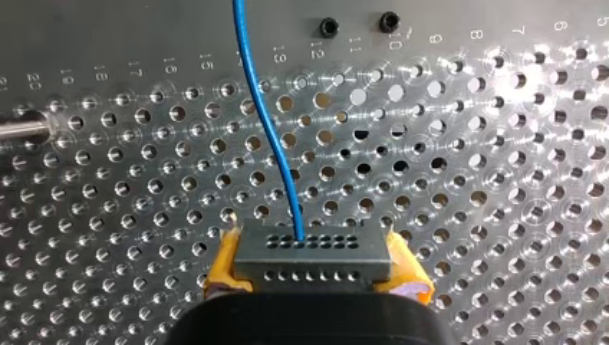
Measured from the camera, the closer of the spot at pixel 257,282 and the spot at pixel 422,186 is the spot at pixel 257,282.
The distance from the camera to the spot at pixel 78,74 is 24.1 cm.
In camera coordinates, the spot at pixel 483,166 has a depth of 23.2 cm.
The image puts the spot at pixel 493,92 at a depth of 22.3 cm.
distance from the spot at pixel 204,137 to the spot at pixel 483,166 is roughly 15.3 cm
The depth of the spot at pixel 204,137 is 24.2 cm.
